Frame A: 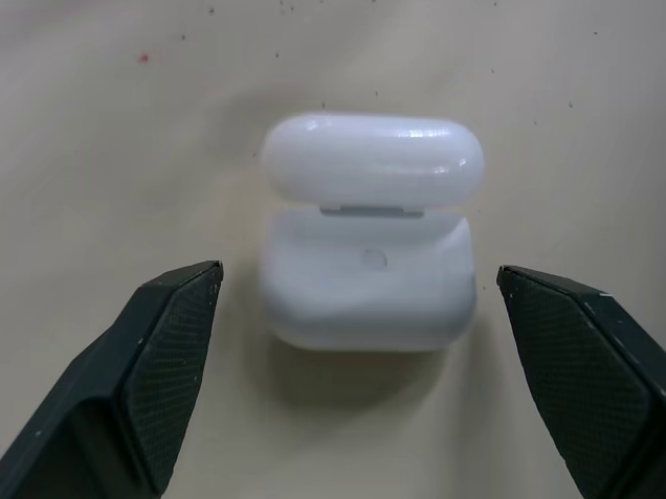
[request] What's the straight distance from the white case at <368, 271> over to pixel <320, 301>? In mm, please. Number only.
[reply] 13
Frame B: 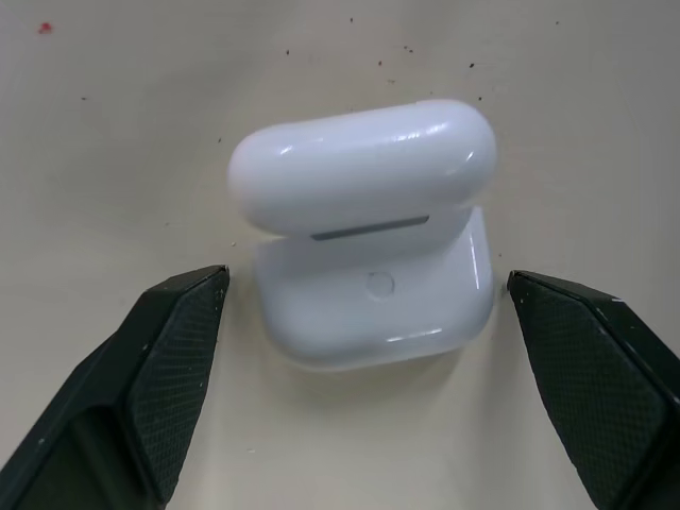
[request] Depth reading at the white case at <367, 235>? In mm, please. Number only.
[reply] 85
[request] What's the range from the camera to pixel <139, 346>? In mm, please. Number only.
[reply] 63
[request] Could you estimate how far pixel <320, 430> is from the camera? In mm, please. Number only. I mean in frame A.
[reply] 100
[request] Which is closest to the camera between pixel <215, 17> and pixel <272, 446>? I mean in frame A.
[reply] pixel <272, 446>
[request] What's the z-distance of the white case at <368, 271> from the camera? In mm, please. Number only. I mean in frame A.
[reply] 93
